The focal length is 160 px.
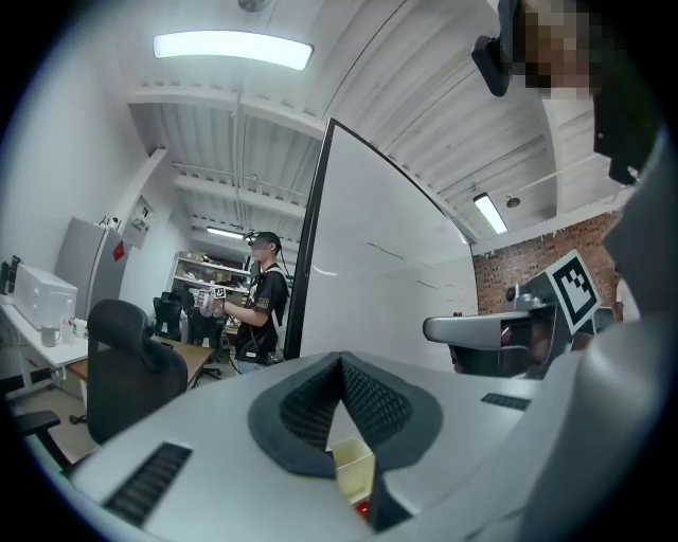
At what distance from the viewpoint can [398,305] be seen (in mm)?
365

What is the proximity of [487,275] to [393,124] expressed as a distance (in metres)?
3.566

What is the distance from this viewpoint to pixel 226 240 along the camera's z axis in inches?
155.47

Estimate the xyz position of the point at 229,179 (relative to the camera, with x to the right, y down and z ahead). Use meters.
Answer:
(-1.869, -1.524, 2.206)

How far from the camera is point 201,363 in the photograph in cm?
85.2

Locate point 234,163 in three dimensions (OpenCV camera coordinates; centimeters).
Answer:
(-137.2, -138.4, 166.0)

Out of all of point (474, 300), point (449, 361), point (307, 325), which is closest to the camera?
point (307, 325)

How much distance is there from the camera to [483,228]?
2.862 metres

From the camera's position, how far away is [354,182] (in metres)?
0.363

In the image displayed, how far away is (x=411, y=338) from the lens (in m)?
0.373

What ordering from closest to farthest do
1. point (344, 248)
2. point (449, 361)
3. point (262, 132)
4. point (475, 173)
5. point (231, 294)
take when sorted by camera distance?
1. point (344, 248)
2. point (449, 361)
3. point (262, 132)
4. point (475, 173)
5. point (231, 294)

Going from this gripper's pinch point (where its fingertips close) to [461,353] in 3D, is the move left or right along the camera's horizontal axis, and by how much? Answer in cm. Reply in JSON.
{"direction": "right", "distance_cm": 12.5}

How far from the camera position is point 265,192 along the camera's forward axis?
2.560 m

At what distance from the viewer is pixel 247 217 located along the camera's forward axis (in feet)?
11.050

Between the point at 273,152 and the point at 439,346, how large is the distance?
256.3cm

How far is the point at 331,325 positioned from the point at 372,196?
1.085 ft

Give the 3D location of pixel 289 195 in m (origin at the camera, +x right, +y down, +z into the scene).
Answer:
(-0.887, -1.319, 2.657)

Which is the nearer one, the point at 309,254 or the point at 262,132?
the point at 309,254

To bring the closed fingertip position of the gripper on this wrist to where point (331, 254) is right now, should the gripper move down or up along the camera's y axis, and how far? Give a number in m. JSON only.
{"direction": "up", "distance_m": 0.079}

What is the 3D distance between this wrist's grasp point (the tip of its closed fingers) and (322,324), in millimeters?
145

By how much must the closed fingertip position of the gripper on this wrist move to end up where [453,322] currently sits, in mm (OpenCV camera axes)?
(101, -2, 20)

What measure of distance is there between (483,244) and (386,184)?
4.146 meters

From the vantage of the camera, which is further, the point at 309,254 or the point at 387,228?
the point at 387,228

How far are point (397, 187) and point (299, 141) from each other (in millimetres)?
1868

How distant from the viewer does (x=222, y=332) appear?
6.550 feet

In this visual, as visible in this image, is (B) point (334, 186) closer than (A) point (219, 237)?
Yes

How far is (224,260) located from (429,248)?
534.4 centimetres
